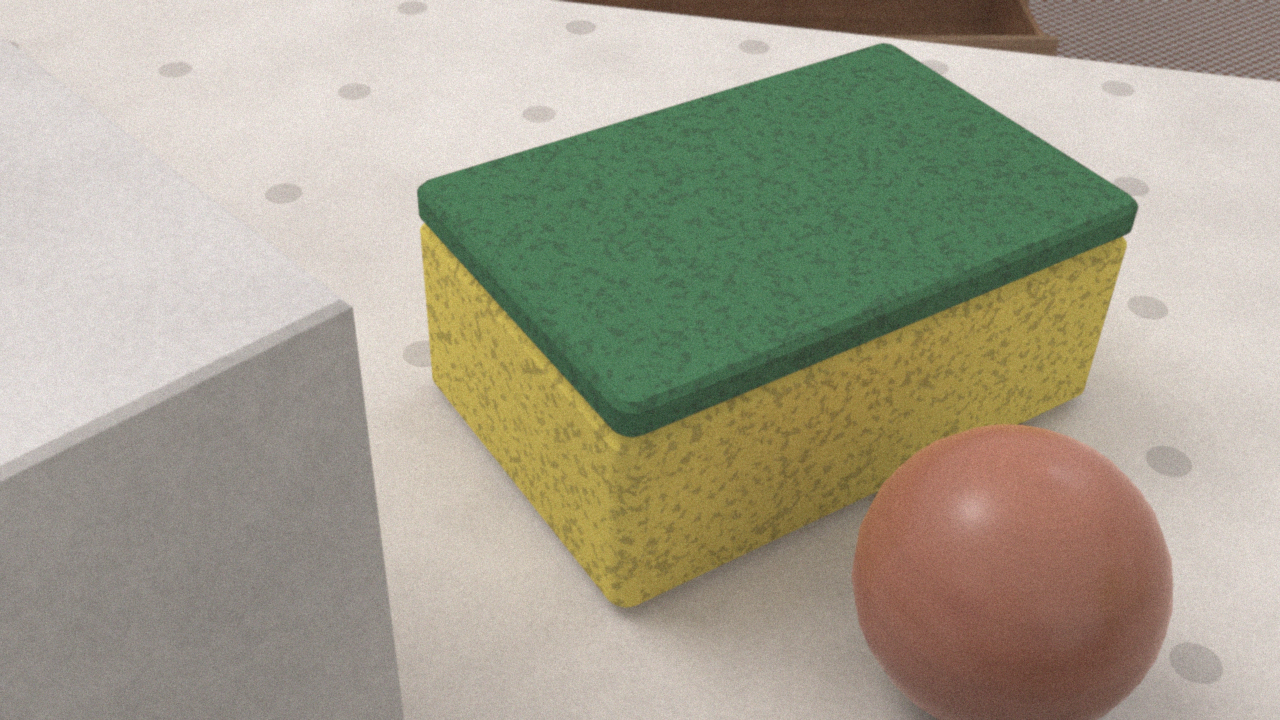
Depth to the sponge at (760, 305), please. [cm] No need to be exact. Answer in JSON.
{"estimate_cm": 20}

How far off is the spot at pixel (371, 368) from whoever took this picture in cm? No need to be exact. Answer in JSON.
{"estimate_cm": 25}

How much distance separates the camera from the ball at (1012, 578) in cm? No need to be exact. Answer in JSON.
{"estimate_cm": 17}

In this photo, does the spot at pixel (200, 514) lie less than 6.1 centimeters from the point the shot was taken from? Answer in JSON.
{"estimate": false}

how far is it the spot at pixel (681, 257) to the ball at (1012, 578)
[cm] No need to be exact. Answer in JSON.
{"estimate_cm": 7}

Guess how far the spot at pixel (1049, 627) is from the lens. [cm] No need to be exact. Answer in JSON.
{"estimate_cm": 17}

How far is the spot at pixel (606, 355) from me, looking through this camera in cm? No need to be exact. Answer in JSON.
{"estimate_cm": 19}

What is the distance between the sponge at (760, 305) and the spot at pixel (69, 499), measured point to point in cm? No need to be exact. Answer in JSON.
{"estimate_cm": 10}

